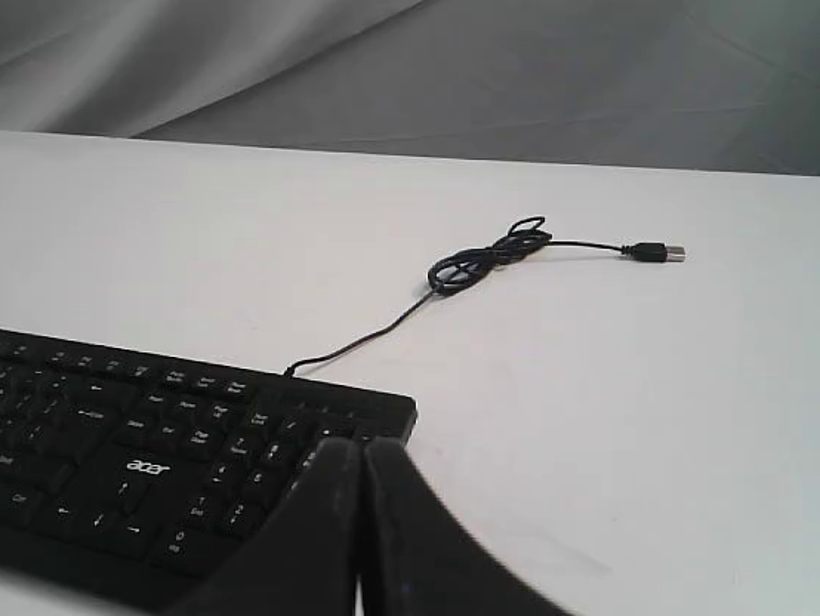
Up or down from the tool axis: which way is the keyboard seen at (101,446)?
Down.
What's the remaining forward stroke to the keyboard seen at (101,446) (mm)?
Approximately 224 mm.
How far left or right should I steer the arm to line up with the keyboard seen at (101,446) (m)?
0.124 m left.
